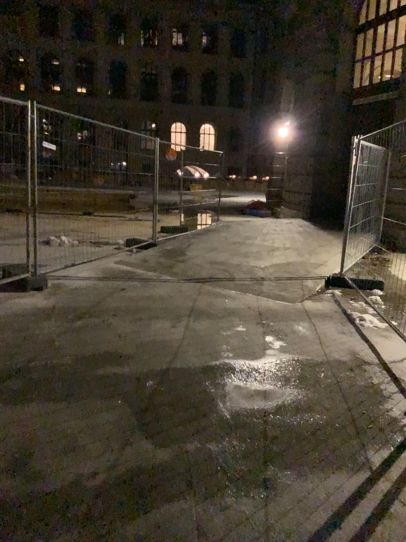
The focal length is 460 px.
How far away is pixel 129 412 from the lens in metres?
2.60

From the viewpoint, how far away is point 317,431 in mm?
2535

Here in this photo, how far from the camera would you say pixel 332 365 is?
347 cm

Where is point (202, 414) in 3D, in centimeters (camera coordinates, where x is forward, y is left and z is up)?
(263, 0, -83)

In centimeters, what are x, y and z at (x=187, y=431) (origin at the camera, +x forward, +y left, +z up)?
(245, 8, -86)

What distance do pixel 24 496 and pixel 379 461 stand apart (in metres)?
1.67

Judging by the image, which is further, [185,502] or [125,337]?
[125,337]

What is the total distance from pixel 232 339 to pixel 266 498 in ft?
6.25

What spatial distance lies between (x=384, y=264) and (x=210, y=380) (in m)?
2.78

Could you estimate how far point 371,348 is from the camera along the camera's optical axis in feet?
12.7

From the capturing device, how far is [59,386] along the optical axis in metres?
2.85

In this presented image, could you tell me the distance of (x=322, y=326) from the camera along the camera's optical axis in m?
4.36

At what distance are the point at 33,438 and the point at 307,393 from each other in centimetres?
168

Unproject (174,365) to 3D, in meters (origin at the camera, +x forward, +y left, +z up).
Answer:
(3.26, 0.20, -0.67)

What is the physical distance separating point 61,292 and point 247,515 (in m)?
3.52

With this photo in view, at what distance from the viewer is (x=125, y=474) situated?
6.83 ft

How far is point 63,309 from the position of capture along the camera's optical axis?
4328 millimetres

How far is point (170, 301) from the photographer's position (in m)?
4.83

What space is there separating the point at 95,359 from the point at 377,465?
77.4 inches
